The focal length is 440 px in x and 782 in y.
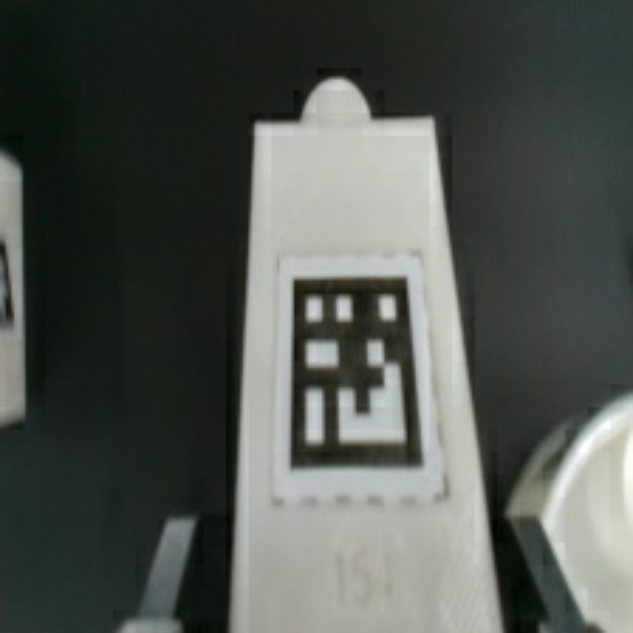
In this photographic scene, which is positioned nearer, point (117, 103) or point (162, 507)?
point (162, 507)

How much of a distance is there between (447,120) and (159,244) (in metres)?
0.125

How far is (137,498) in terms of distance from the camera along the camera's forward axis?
165mm

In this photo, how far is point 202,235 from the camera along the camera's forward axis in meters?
0.183

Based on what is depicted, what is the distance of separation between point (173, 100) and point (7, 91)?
7.4cm

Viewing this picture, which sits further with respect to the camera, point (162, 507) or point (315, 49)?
point (315, 49)

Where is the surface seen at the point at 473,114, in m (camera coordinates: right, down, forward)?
(0.066, -0.048, 0.193)

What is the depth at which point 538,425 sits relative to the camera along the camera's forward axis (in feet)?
0.554

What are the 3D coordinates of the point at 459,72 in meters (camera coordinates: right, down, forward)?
(0.061, -0.059, 0.197)

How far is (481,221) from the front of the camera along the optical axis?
0.604 feet

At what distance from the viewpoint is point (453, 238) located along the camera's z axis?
0.183 meters

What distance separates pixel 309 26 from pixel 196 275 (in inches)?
3.21

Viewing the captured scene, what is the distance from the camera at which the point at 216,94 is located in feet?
0.640

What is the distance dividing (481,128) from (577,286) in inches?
2.08

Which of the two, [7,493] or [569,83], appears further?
[569,83]

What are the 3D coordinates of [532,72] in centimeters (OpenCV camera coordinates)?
(9.3, -5.9, 19.7)

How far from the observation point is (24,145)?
7.51 inches

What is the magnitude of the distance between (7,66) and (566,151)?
0.245 meters

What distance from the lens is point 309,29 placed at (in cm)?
20.2

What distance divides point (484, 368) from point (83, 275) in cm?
16.0

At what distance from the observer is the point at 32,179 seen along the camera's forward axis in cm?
18.8
